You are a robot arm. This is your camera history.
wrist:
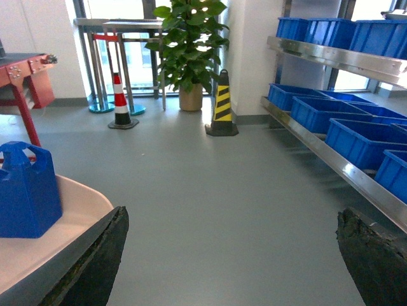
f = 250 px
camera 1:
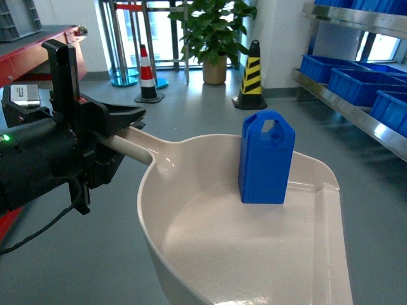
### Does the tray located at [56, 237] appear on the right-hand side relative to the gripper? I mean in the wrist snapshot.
no

